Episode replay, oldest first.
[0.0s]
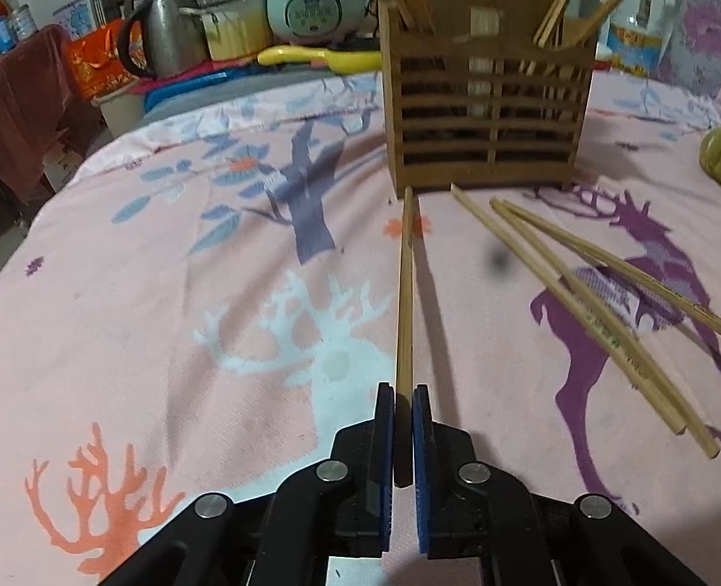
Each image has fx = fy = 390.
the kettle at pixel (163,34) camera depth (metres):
0.66
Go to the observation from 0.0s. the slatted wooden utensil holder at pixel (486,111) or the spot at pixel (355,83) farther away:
spot at pixel (355,83)
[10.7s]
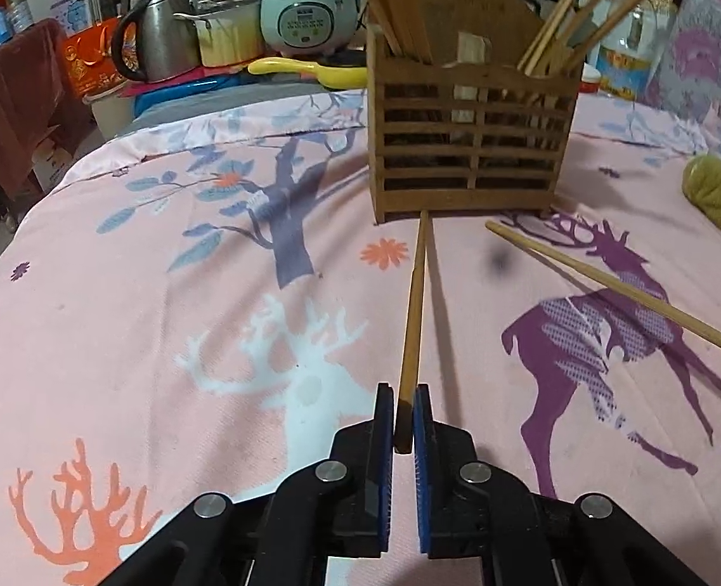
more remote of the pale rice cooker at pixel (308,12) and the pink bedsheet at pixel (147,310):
pale rice cooker
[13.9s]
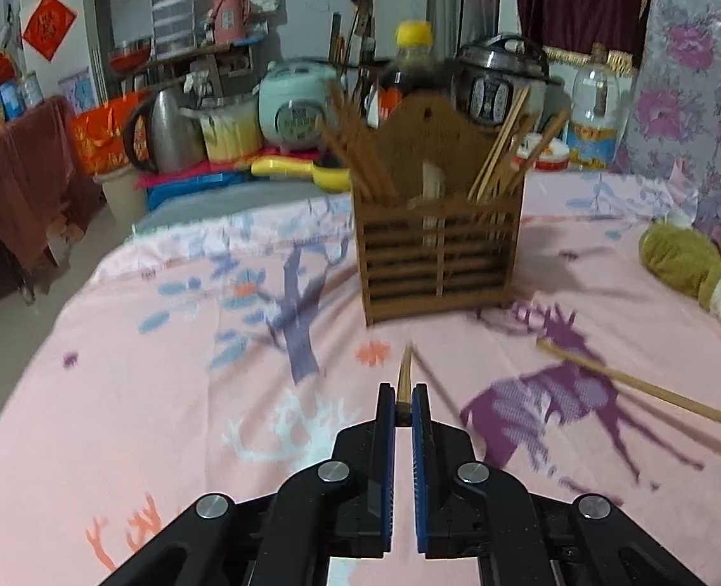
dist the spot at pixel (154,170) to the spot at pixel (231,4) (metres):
1.27
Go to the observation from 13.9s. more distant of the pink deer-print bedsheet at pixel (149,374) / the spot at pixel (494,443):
pink deer-print bedsheet at pixel (149,374)
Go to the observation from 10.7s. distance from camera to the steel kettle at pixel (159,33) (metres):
0.65
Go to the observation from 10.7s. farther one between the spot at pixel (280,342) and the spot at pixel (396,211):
spot at pixel (396,211)
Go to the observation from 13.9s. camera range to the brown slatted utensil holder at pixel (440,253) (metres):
0.33
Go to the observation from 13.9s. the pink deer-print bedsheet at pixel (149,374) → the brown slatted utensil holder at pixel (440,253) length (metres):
0.29
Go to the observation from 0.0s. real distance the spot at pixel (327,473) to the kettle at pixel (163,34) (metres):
0.96
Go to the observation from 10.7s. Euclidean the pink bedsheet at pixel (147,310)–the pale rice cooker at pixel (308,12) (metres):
0.71
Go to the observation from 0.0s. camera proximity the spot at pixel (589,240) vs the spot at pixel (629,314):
spot at pixel (629,314)
